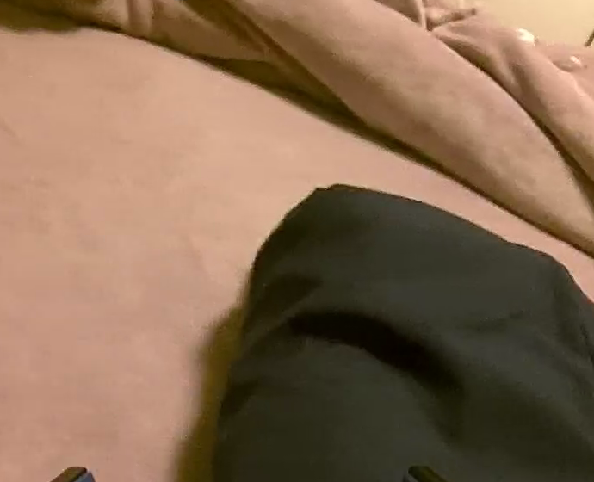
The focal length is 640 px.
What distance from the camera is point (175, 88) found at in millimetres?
606

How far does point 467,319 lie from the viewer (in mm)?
239

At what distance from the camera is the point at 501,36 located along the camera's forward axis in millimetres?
694

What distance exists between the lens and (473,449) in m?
0.198

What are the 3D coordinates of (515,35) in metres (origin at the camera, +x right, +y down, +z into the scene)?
(0.254, -0.242, 0.694)

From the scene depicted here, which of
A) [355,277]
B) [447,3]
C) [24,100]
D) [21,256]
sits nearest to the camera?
[355,277]

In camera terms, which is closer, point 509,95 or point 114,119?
point 114,119

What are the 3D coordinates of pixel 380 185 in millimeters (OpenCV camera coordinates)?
(77, -52, 592)

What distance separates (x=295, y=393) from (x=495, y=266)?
0.361 feet

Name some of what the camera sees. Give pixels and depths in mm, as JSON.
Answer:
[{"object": "crumpled purple duvet", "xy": [459, 72], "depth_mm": 662}, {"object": "dark navy garment", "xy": [416, 373], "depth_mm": 222}]

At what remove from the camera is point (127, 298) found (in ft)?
1.137

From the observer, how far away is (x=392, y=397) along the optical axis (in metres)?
0.213

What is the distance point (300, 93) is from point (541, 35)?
1559mm

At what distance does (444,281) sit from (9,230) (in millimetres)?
248

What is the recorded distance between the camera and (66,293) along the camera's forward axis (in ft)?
1.084

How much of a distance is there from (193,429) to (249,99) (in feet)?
1.403

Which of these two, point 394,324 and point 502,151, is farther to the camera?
point 502,151

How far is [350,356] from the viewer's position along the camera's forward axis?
9.02 inches
